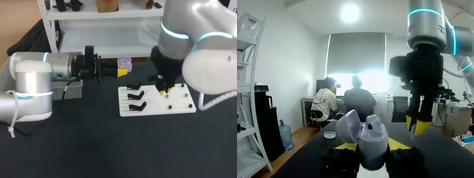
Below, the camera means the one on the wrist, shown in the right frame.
From where this photo was taken, how far away is point column 339, row 53 in meters? Digits only. 2.96
Find the depth of the earbud case at column 372, row 154. Answer in meters. Digits only. 0.08
How far is point column 329, row 40 from where the picture was taken in meters? Digits only. 3.03
Answer this for the image: point column 337, row 28 closer to the camera than point column 456, row 146? no
Is point column 330, row 108 further away from the camera than point column 422, row 29? yes
Depth to point column 447, row 129, please. Answer in meters. Digits only. 1.37
I'd like to know the distance between the earbud case at column 372, row 154 and point column 339, row 53. Answer in meters. Digits only. 3.10
